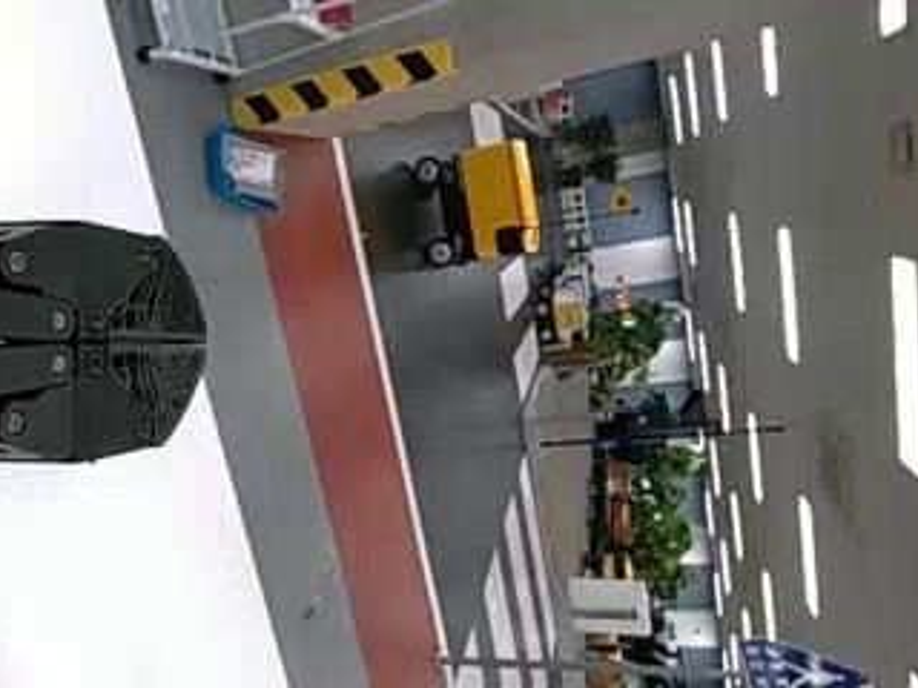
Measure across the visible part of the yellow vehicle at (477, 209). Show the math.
Real size ≈ 69.4 cm
Edge pixels: (468, 150), (486, 258)
Size in pixels = √((486 − 468)² + (258 − 150)²) = 109 px
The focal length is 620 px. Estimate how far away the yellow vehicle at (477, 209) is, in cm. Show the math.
Distance = focal length × real size / size in pixels = 620 × 69.4 / 109 = 394.8 cm
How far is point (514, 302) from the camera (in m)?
7.423
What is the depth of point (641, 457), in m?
12.309
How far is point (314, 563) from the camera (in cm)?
232.1
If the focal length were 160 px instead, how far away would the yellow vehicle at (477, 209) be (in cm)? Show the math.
Distance = focal length × real size / size in pixels = 160 × 69.4 / 109 = 101.9 cm
